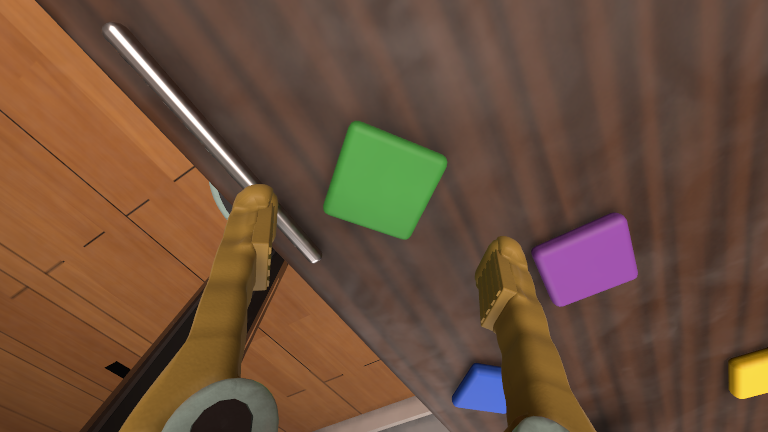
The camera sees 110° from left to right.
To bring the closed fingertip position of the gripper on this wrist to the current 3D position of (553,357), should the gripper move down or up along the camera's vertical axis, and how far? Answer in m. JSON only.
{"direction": "down", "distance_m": 0.032}

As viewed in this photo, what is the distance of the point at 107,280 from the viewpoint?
1.15 meters

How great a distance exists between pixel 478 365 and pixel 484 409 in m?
0.06

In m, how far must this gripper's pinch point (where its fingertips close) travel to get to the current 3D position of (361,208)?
0.04

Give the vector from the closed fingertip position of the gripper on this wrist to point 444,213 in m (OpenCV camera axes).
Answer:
(0.040, -0.011, 0.047)

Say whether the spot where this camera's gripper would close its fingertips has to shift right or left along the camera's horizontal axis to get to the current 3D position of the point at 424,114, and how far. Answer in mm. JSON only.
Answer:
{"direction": "right", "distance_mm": 23}

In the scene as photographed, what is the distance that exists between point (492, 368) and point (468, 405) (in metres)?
0.05

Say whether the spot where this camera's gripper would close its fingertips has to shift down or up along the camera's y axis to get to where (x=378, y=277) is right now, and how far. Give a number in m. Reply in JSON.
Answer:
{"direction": "down", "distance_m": 0.037}

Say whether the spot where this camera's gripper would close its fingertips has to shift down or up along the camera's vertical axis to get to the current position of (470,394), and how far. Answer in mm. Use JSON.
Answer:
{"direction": "down", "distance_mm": 159}

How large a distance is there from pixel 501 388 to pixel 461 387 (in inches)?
1.42

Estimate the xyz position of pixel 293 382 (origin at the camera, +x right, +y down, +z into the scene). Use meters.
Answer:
(-0.493, 0.907, 1.493)

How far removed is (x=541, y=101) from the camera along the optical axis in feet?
0.49

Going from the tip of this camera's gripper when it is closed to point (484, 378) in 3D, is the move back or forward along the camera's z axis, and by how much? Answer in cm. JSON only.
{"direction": "forward", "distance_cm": 11.2}

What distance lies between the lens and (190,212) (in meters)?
1.00

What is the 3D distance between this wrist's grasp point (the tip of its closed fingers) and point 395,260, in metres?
0.07

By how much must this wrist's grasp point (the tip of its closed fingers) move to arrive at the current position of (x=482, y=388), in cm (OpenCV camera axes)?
(9.1, 15.0, 11.9)

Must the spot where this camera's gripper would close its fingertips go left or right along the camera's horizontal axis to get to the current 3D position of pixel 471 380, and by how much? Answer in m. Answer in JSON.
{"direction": "right", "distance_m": 0.080}

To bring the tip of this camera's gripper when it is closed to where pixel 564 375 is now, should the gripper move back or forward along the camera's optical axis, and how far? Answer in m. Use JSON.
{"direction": "back", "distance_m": 0.060}

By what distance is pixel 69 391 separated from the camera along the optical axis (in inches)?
59.50

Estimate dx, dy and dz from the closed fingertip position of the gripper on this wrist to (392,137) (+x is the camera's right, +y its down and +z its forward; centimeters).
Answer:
(0.5, -5.2, 1.4)
